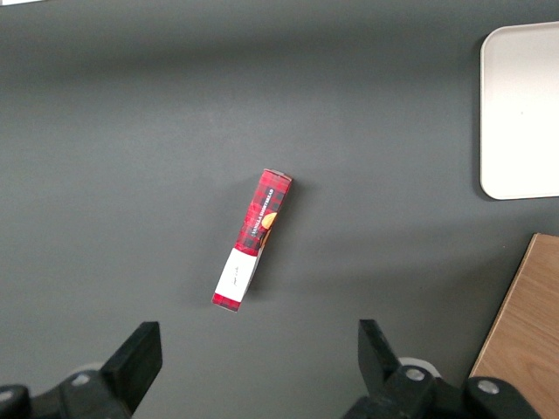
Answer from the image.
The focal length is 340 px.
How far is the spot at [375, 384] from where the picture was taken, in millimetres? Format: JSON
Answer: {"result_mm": 114}
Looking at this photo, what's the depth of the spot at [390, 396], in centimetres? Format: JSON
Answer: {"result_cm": 8.8}
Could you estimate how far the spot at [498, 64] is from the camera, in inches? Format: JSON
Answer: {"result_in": 20.3}
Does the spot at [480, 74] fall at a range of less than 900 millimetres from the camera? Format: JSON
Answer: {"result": true}
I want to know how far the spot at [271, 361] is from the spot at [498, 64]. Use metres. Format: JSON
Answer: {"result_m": 0.606}
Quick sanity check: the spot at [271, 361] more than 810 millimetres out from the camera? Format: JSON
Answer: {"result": false}
